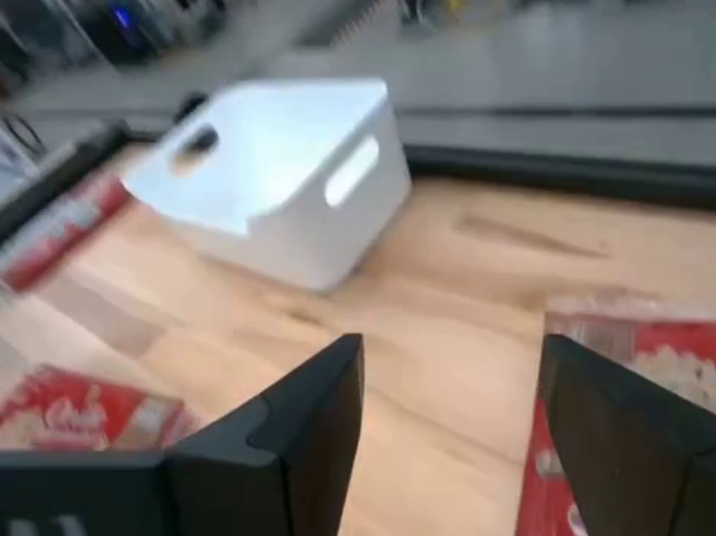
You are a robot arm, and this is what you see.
Question: what's the in-plane offset to the red packet at (74, 412) from the tool tip's line
(in cm) Round it.
Answer: 23 to the left / 14 down

Question: from the fingertips, is the white basket at (289, 196) under 14cm away
Answer: No.

Question: would 7cm of forward travel leave the gripper short of the red packet at (74, 412)
Answer: Yes.

